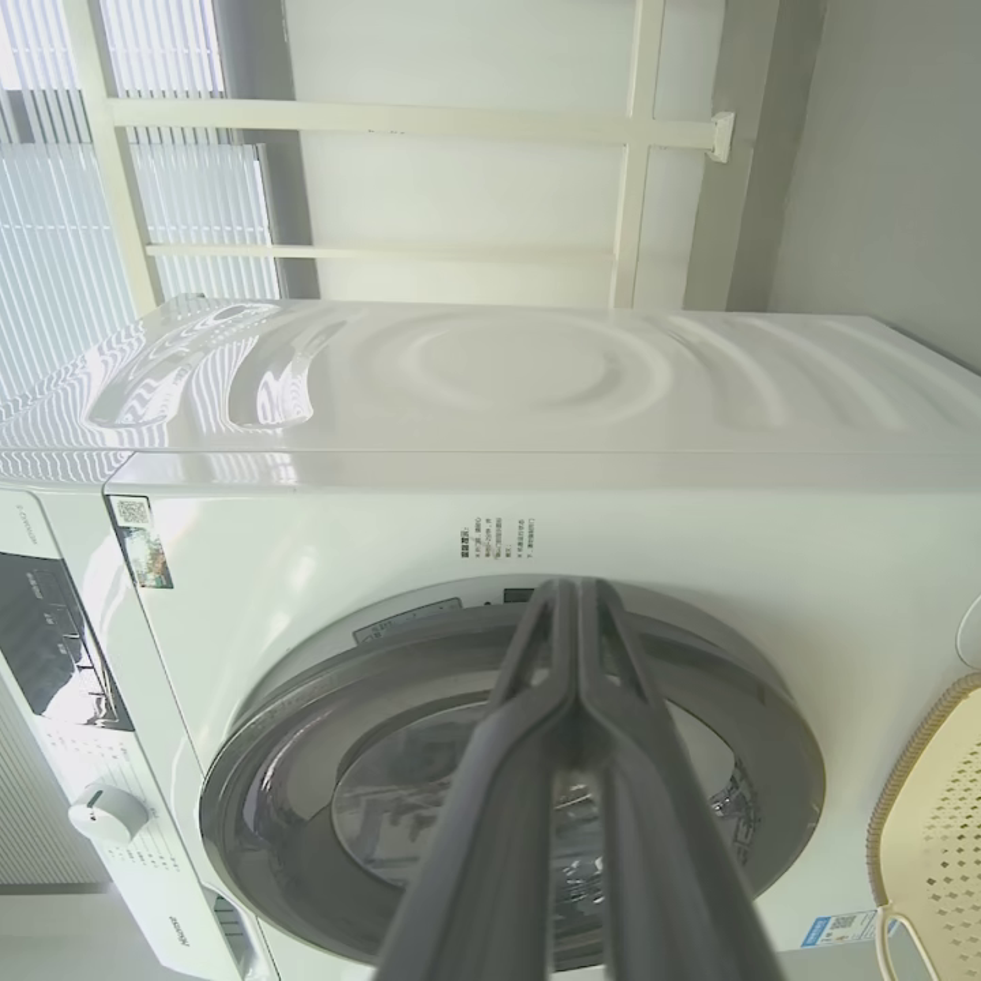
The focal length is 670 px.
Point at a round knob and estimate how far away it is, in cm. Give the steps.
Pixel: (106, 815)
Endpoints: (79, 797), (135, 834)
Span in pixels = sqrt((135 - 79)^2 + (834 - 797)^2) = 67 px
Actual span: about 5.2 cm
Depth = focal length * actual span / span in pixels = 670 * 5.2 / 67 = 52.0 cm
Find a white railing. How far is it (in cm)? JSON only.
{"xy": [634, 131], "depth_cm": 115.3}
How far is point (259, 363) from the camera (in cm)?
57.0
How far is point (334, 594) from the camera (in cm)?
43.6
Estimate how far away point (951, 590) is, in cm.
47.8
